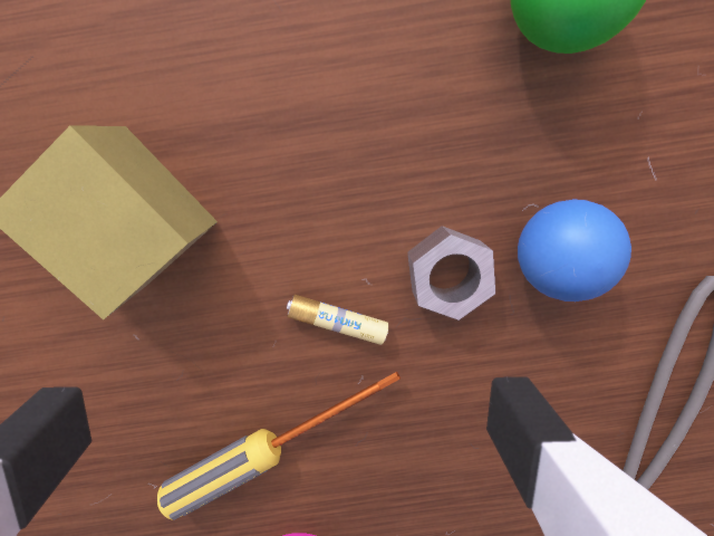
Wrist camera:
From where the picture was taken, the spot at 41,147 is about 6.9 inches away.
The photo places the spot at 442,355 at a depth of 8.2 inches.
Along the camera's viewing axis, the ball at 573,250 is 6.1 inches out.
Between the nut at 457,294 and the block at 102,214, the object deeper in the scene is the nut.
The distance between the lens and the spot at 581,94 is 6.8 inches.
